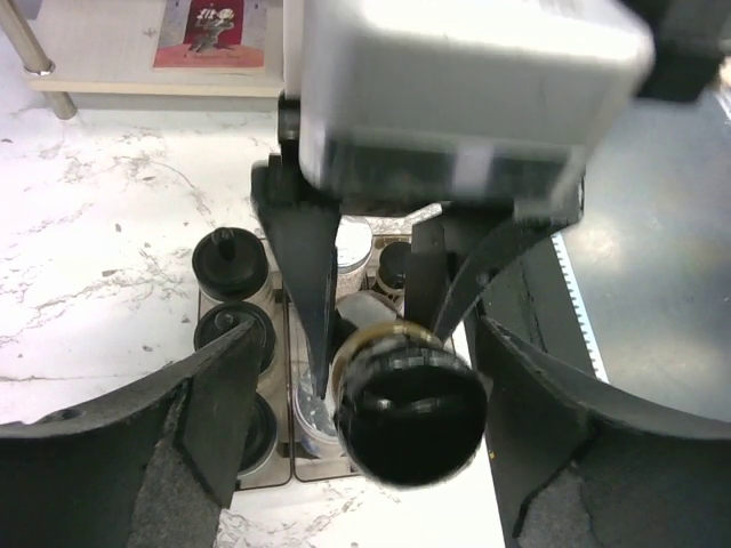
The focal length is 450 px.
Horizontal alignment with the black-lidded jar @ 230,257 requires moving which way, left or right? Left, as far as I can tell.
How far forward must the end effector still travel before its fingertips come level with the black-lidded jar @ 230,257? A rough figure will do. 17 cm more.
